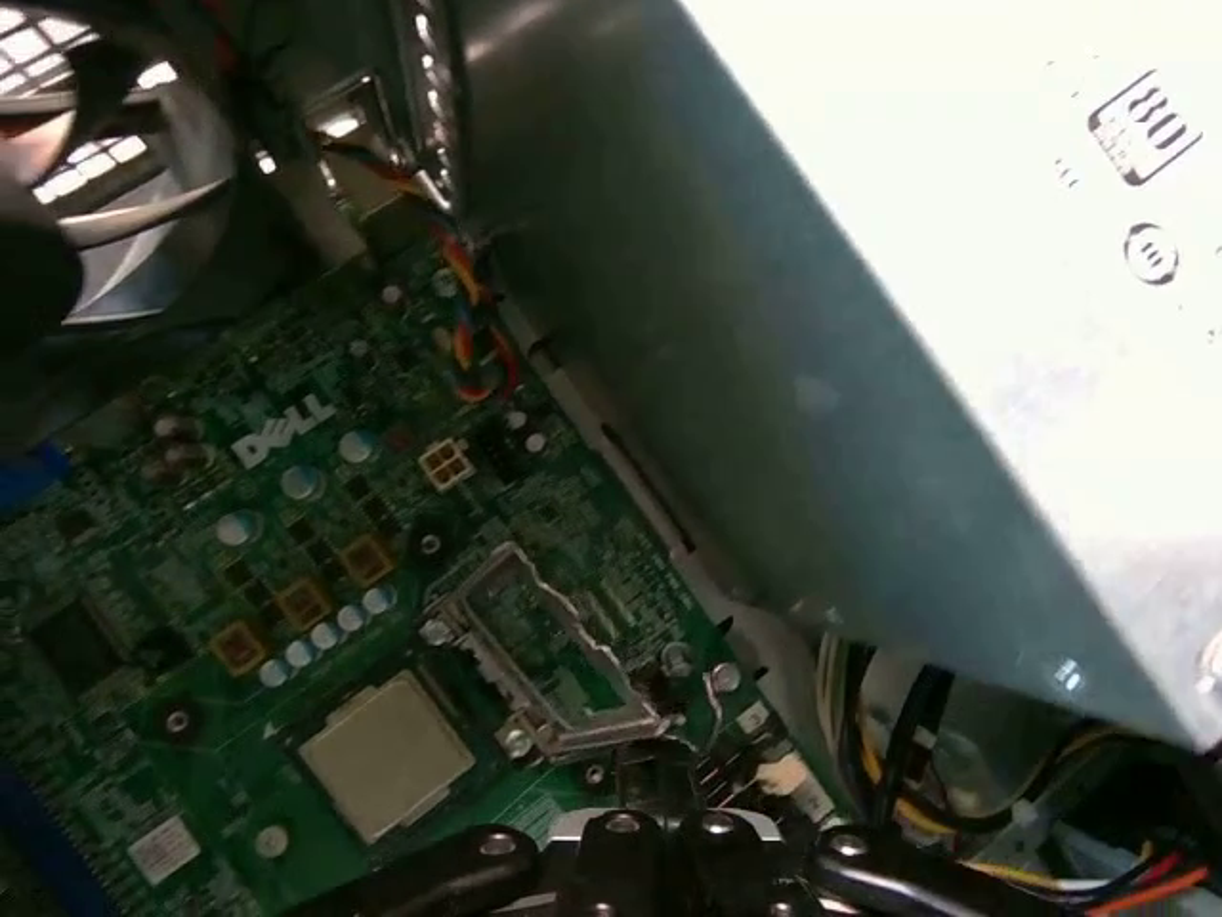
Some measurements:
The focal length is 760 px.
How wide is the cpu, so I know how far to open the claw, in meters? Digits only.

0.034

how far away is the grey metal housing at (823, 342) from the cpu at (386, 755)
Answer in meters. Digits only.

0.156

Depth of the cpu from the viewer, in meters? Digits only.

0.189

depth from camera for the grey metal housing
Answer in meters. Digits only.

0.087

